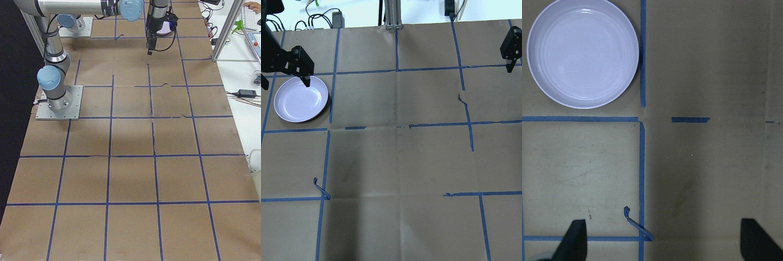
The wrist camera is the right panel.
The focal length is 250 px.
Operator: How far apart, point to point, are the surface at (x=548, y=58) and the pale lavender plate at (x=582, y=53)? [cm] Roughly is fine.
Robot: 6
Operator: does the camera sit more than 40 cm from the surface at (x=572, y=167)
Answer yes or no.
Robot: yes
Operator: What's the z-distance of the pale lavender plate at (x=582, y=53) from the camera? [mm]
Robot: 464
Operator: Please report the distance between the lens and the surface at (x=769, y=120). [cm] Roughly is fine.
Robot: 49
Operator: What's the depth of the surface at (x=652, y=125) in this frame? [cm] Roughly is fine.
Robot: 48
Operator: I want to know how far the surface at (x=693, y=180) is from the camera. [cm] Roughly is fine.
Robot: 49
